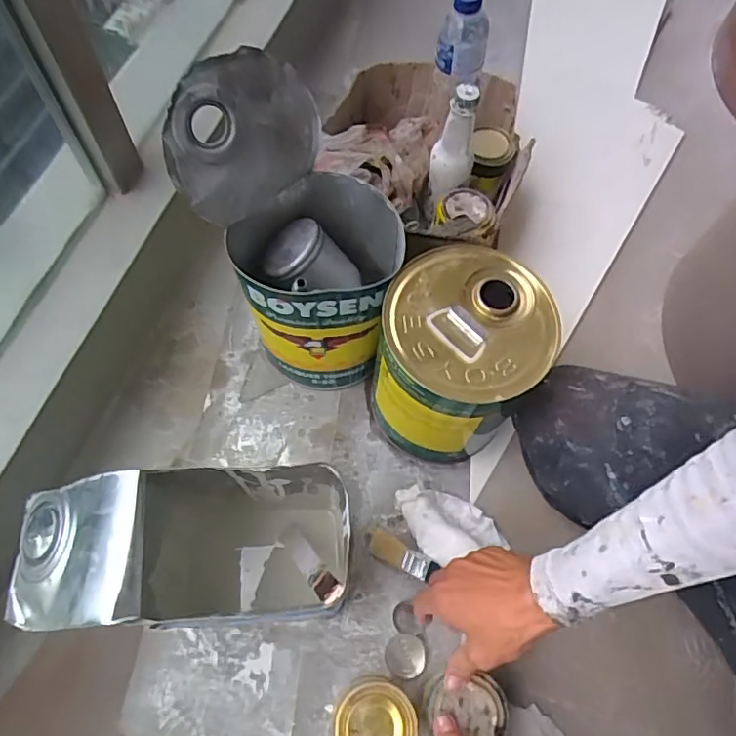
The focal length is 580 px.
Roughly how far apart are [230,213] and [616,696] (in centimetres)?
60.4

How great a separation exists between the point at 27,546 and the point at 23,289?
307 millimetres

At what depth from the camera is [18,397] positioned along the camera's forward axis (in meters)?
0.585

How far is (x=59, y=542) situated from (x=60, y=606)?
0.149 ft

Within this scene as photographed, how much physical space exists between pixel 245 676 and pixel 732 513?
18.47 inches

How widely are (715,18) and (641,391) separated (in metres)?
0.908

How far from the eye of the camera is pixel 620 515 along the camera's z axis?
0.406 m

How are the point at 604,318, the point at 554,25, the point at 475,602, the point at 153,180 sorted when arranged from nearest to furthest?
1. the point at 475,602
2. the point at 153,180
3. the point at 604,318
4. the point at 554,25

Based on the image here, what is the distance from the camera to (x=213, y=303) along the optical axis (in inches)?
29.41

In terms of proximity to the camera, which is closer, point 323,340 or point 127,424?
point 323,340

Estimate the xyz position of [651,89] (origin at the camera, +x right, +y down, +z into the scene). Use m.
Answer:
(0.473, -0.465, 0.965)

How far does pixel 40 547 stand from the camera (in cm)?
42.5

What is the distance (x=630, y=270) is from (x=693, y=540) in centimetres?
53.3

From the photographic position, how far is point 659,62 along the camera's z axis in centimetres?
99.1

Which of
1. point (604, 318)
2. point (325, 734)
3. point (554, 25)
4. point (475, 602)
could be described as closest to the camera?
point (475, 602)

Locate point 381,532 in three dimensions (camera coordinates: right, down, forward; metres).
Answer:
(0.015, 0.182, 0.638)

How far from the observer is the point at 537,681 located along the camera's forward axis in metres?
0.584

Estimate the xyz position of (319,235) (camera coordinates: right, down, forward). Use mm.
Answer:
(-51, -139, 609)

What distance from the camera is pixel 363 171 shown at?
71.9 cm

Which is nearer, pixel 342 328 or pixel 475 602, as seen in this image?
pixel 475 602

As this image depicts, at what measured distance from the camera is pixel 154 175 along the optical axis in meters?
0.682

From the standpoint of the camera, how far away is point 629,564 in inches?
15.02
